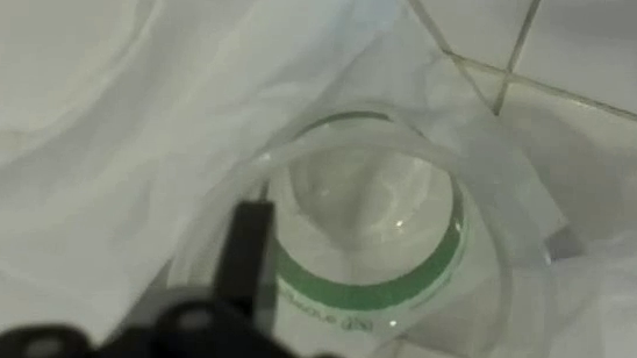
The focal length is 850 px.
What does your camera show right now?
A clear round container with a green band sits among crumpled whitish, translucent material, with pale tiles at the upper right and dark gripper parts at the lower left.

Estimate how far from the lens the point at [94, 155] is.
31.0 centimetres

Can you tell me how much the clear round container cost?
No, I can't tell its price from the photo.

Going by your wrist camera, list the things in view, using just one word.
Container

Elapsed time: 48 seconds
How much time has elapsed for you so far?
48 seconds have elapsed.

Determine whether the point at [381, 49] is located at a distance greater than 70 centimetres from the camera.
No

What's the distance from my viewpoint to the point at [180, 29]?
29.6 centimetres

